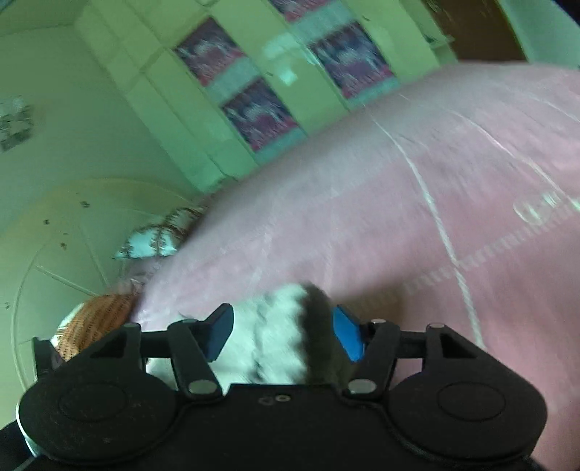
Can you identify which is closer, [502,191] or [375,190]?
[502,191]

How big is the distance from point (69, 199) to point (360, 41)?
1998 millimetres

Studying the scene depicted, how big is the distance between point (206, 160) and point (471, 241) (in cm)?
208.4

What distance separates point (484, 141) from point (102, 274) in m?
1.544

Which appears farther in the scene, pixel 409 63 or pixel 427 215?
pixel 409 63

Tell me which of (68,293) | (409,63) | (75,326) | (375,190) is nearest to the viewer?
(375,190)

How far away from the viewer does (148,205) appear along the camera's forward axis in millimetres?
1609

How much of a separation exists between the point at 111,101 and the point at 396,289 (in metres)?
2.321

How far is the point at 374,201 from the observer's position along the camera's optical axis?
41.0 centimetres

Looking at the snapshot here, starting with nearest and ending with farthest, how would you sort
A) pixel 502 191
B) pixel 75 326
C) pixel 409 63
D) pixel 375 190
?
pixel 502 191, pixel 375 190, pixel 75 326, pixel 409 63

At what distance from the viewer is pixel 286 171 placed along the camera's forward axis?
2.957ft

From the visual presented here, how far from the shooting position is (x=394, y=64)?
1382 millimetres

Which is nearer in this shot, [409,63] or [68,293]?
[68,293]

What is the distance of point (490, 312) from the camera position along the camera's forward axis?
16.1 centimetres

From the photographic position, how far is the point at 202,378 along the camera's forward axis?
62 mm

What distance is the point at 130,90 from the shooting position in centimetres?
168.3

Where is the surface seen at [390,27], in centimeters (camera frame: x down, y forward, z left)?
(-143.4, 122.6, -69.0)

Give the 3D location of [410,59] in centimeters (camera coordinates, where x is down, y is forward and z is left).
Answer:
(-124.5, 133.5, -83.1)

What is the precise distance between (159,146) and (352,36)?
65.85 inches

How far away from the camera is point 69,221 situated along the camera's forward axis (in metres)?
1.080

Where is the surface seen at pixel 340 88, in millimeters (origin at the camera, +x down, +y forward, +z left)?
(-1058, 1555, -370)

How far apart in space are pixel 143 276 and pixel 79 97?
1545 mm

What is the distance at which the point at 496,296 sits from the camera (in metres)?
0.165
